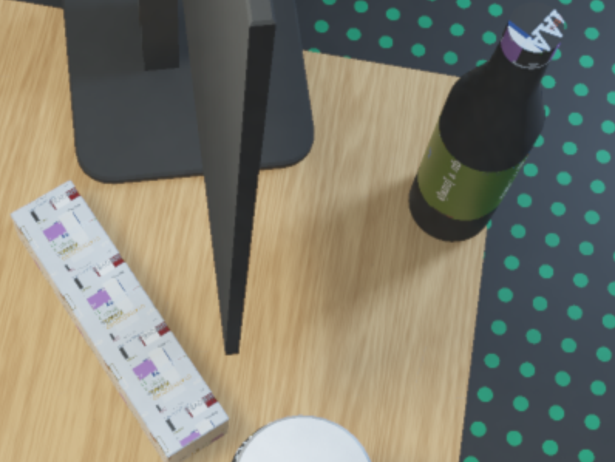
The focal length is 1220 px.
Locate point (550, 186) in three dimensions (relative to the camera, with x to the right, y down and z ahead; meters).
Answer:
(0.174, -0.032, 0.887)

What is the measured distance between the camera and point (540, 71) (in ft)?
2.225

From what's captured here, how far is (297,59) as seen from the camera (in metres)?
0.894

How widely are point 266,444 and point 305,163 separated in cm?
26.7

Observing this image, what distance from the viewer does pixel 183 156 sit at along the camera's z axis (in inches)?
33.77

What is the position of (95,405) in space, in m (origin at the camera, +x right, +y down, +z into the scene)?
(-0.140, 0.115, 0.795)

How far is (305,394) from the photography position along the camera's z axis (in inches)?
31.91

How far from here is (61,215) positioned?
0.799m

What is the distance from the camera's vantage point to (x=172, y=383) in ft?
2.502

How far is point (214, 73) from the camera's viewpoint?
21.29 inches

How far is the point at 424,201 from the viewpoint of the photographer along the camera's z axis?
2.728ft

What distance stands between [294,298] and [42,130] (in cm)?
21.7

